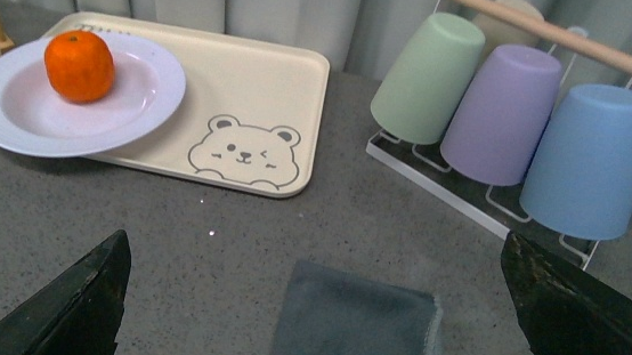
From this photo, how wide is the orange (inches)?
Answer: About 2.8 in.
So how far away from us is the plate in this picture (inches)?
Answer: About 18.7 in.
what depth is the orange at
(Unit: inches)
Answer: About 18.9 in.
